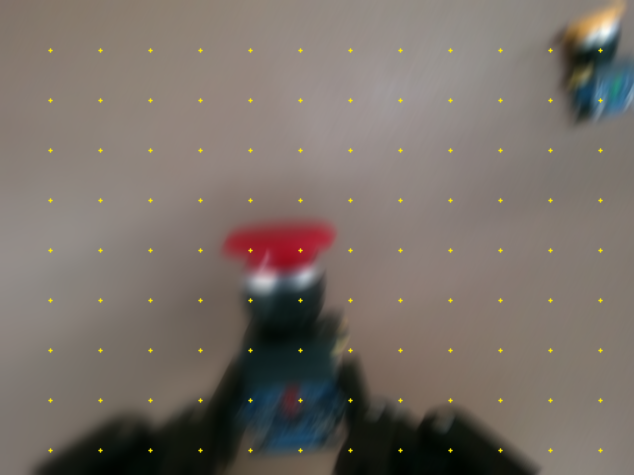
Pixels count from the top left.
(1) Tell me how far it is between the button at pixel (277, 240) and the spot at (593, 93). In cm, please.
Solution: 31.7 cm
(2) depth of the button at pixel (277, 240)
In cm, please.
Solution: 12.8 cm
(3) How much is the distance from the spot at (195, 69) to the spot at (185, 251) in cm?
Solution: 16.0 cm
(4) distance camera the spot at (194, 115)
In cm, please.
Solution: 33.0 cm
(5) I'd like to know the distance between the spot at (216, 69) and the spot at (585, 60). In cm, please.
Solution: 30.3 cm
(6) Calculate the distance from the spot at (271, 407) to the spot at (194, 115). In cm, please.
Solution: 27.4 cm
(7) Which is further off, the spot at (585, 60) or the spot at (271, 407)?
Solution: the spot at (585, 60)
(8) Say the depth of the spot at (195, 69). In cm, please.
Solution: 32.2 cm
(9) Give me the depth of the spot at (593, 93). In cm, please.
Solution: 30.5 cm
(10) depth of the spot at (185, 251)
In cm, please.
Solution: 35.6 cm
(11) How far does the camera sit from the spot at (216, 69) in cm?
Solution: 32.3 cm
